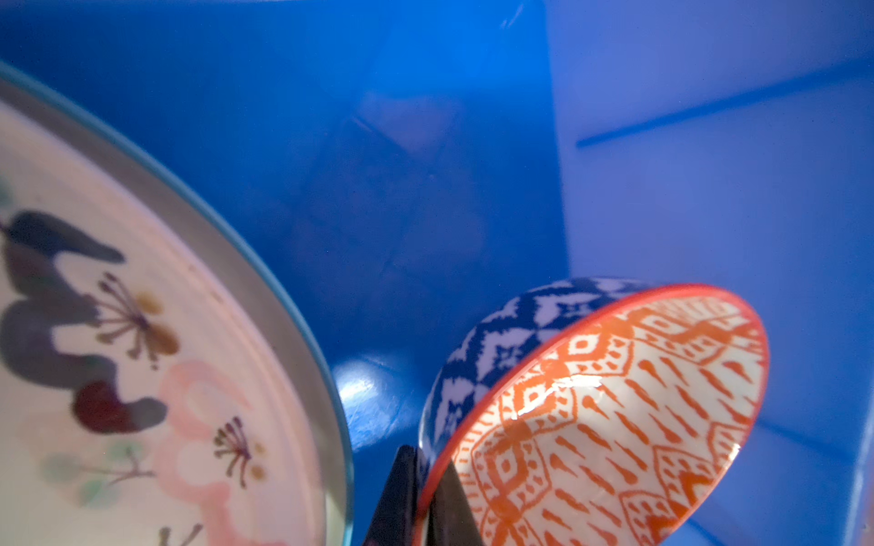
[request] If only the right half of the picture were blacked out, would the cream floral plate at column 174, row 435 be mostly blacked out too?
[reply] no
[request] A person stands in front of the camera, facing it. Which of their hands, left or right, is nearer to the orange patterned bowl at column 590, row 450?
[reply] left
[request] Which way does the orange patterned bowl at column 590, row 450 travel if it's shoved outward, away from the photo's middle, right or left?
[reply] right
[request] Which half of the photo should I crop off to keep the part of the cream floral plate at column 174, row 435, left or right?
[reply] right
